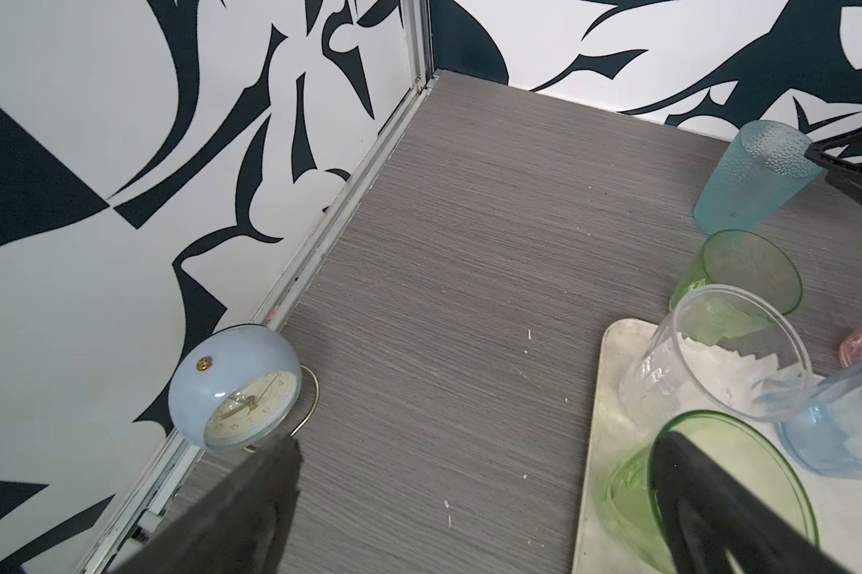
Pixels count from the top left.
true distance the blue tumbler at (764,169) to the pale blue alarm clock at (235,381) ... 19 inches
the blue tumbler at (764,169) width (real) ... 3 inches
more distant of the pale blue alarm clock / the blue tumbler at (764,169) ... the blue tumbler
